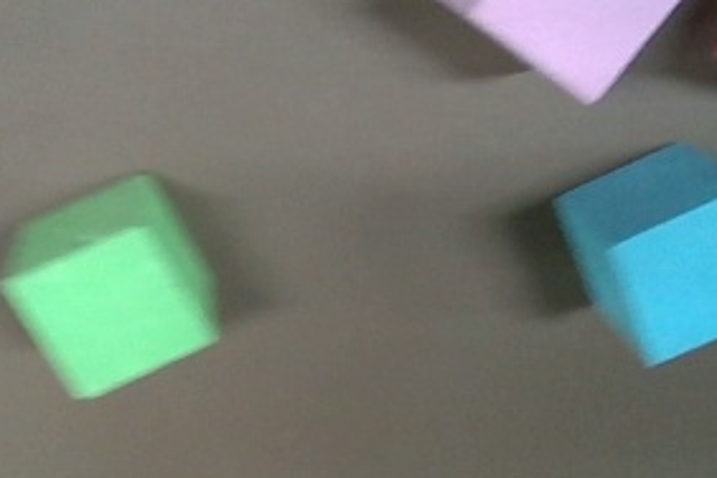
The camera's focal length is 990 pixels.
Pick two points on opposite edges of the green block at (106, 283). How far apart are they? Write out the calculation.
Real size: about 8.1 cm
Edges: (66, 203), (151, 371)
Apparent size = sqrt((151 - 66)^2 + (371 - 203)^2) = 188 px
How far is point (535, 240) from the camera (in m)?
0.449
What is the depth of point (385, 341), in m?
0.466
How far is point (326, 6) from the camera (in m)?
0.407
